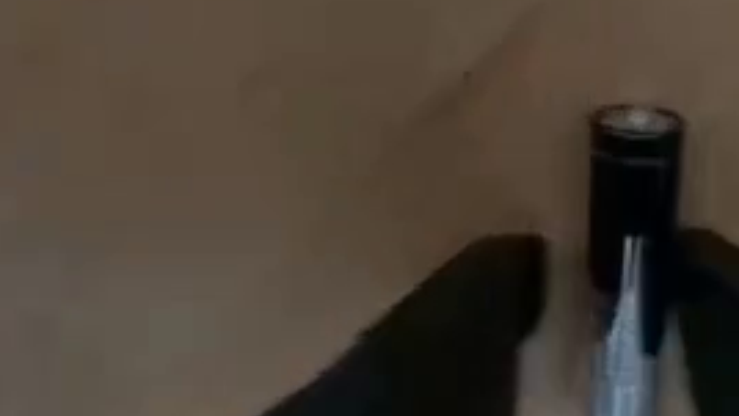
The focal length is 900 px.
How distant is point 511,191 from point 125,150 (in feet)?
0.13

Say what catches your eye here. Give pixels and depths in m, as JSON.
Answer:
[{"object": "battery", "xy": [627, 274], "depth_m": 0.092}]

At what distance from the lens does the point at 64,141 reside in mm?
97

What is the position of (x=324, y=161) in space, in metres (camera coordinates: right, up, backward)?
(-0.004, 0.005, -0.095)

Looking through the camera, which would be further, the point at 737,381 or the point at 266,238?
the point at 266,238

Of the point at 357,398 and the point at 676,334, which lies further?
the point at 676,334

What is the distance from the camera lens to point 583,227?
9.3 centimetres

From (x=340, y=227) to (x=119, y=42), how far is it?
2.9 cm

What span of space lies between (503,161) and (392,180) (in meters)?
0.01

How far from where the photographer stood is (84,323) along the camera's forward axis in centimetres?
10.6

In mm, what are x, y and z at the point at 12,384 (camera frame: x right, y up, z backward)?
(-39, -19, -110)

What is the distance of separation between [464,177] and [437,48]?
0.01 meters

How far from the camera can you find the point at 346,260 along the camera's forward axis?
9.9cm

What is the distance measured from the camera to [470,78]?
0.09 m

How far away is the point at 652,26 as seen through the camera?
0.275ft

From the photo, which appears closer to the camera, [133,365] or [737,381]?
[737,381]

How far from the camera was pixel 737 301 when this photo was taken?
0.08 meters

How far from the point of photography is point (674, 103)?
86 mm
